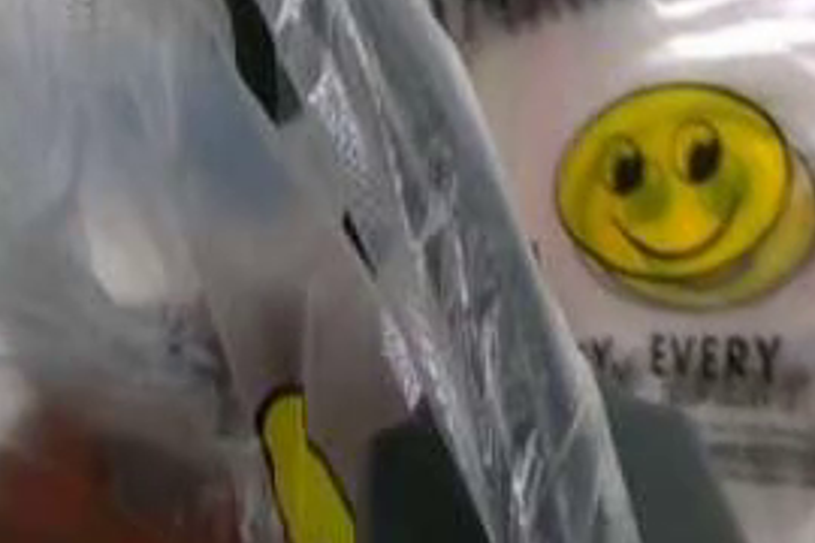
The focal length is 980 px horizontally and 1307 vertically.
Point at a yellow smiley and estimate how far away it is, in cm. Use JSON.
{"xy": [689, 200], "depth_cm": 39.2}
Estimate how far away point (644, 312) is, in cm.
42.1
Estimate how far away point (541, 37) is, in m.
0.424
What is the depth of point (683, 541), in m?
0.106
